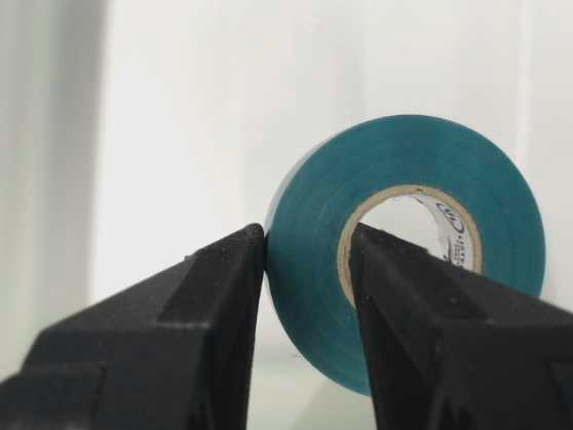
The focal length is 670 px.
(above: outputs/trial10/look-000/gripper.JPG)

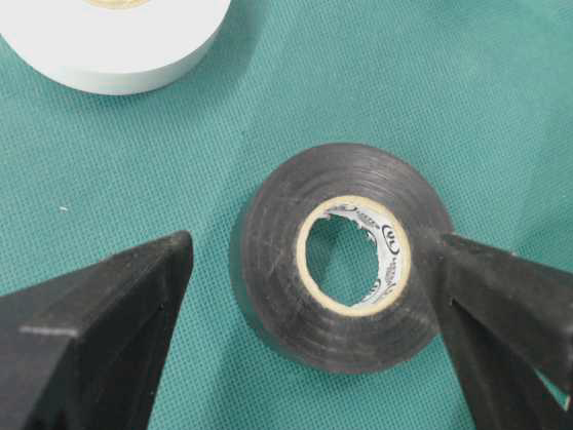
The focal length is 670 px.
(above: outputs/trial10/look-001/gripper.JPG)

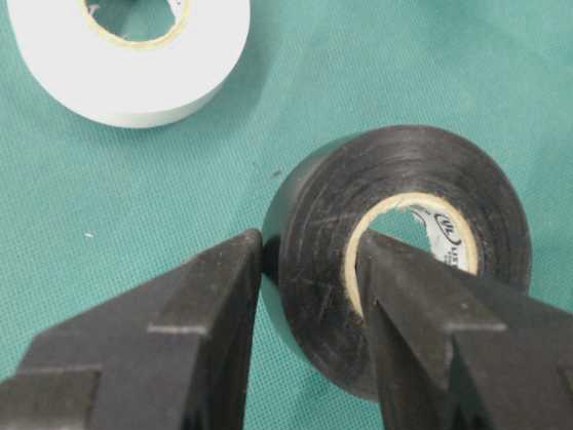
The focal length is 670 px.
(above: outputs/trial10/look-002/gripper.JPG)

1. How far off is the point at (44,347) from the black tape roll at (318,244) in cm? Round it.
8 centimetres
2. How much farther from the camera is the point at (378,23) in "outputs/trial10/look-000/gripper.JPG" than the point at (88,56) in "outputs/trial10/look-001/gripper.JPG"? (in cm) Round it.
6 centimetres
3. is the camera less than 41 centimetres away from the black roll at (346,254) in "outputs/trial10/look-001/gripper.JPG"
Yes
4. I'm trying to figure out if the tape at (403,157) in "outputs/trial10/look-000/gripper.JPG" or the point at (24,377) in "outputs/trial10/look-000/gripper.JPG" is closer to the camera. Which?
The point at (24,377) in "outputs/trial10/look-000/gripper.JPG"
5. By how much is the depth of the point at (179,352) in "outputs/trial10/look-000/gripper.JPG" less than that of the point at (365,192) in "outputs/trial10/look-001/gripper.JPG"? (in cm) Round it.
12 centimetres
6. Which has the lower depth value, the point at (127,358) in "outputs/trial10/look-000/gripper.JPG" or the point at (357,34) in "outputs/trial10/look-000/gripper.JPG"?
The point at (127,358) in "outputs/trial10/look-000/gripper.JPG"
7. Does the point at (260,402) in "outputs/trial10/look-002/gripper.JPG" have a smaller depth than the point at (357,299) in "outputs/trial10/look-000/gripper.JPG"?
No
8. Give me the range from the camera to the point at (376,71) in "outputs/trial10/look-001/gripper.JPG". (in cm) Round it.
24 centimetres
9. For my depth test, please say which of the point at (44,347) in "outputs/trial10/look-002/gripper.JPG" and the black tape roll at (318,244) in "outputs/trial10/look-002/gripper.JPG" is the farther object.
The black tape roll at (318,244) in "outputs/trial10/look-002/gripper.JPG"
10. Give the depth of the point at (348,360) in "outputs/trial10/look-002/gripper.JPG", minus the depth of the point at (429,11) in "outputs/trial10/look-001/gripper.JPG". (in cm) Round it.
-10 centimetres
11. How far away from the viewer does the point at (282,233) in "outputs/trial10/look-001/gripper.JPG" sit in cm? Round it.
20 centimetres
